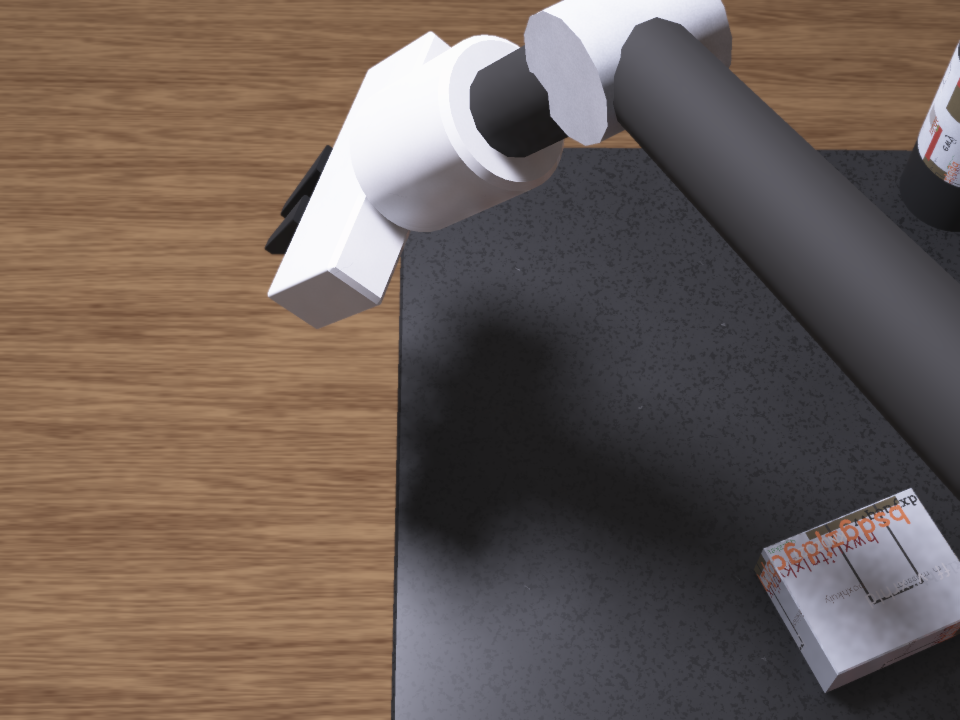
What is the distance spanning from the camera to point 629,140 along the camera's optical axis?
6.907 ft

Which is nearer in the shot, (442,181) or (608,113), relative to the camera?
(608,113)

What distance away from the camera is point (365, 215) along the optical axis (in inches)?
24.20

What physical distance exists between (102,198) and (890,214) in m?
1.405

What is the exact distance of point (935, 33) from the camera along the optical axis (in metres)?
2.238

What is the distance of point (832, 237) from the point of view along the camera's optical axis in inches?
15.98

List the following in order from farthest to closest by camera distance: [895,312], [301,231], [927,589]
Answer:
[927,589] → [301,231] → [895,312]

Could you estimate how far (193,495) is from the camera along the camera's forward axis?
5.846 ft

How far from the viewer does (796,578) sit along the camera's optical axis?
2.315 ft

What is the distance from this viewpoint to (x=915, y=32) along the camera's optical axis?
2238 mm

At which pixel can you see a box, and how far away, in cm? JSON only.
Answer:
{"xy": [865, 588], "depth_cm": 70.4}

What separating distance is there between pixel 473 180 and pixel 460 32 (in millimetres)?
1695

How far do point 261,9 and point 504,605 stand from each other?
1.681 m

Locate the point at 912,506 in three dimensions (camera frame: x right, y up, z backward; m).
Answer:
(0.220, -0.074, -0.728)

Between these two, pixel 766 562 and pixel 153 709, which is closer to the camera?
pixel 766 562

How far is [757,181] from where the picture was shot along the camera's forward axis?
0.432m

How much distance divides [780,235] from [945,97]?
426 mm

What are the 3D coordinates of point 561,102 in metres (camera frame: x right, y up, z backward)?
(0.030, 0.095, -0.529)
